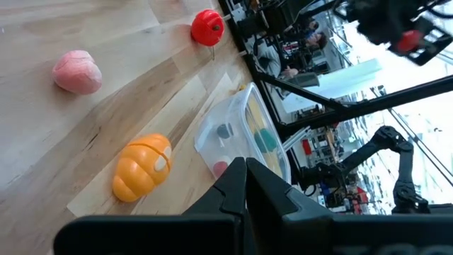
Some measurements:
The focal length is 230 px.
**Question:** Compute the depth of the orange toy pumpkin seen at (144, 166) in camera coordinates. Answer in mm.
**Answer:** In this image, the depth of the orange toy pumpkin seen at (144, 166) is roughly 187 mm.

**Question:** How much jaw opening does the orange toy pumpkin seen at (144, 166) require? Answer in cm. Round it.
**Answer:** A gripper closing on the orange toy pumpkin seen at (144, 166) needs an opening of about 4 cm.

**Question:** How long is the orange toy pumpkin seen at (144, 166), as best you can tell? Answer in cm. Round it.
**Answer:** The estimated length of the orange toy pumpkin seen at (144, 166) is 6 cm.

